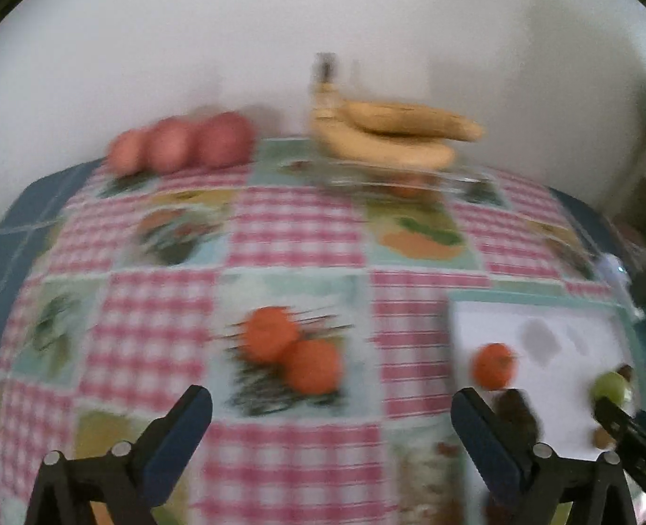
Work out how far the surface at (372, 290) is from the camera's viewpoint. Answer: 9.0in
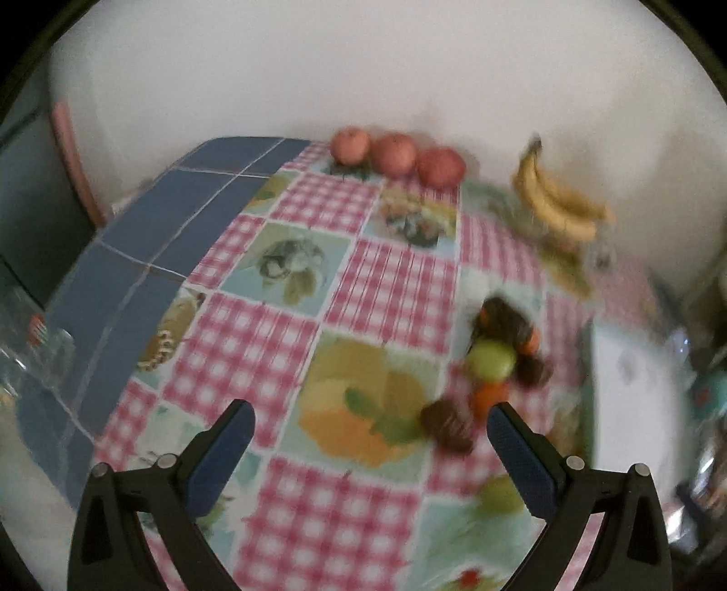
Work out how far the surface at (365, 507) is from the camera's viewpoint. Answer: 7.0in
